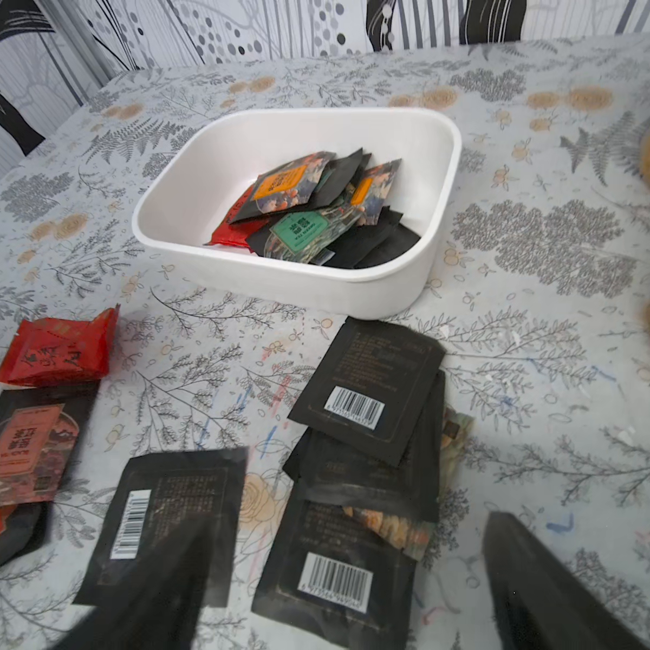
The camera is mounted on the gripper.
Two claims: the black barcode sachet @ (351, 404) is to the left of the red sachet @ (59, 350), or the black barcode sachet @ (351, 404) is to the right of the red sachet @ (59, 350), from the camera's view. Which direction appears in the false claim: left or right?
Answer:
Left
If only the right half of the picture were blacked out, would the red sachet @ (59, 350) be mostly blacked out too?
Answer:
No
